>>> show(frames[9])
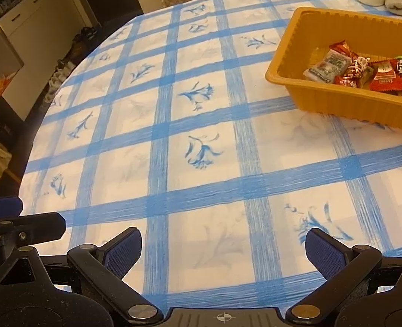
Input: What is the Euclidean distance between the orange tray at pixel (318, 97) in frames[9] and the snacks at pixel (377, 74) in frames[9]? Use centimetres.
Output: 10.5
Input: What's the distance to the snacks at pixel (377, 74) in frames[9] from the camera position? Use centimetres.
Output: 30.1
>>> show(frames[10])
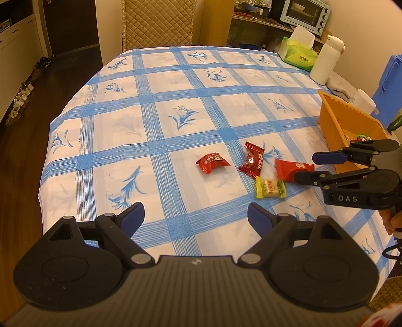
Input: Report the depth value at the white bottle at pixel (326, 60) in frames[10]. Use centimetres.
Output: 44.2
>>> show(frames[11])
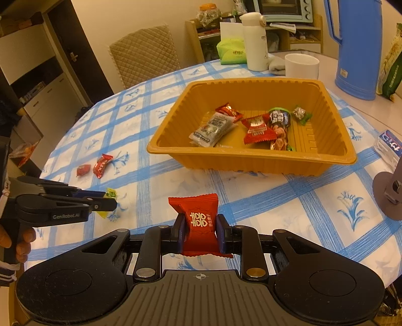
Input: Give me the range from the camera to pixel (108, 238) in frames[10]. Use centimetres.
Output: 7.3
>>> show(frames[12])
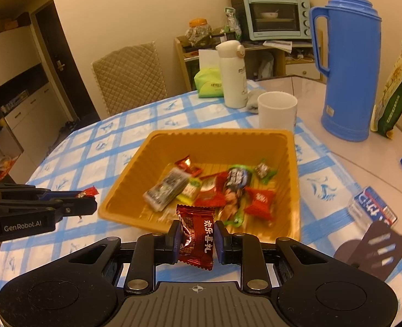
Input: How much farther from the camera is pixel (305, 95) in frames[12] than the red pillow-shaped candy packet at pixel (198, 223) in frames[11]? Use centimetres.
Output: 43.7
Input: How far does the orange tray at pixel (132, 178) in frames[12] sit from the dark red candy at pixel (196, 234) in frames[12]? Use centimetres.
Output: 23.5
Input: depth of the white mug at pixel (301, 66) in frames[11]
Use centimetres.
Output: 30.9
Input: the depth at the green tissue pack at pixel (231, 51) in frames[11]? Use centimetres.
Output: 53.0
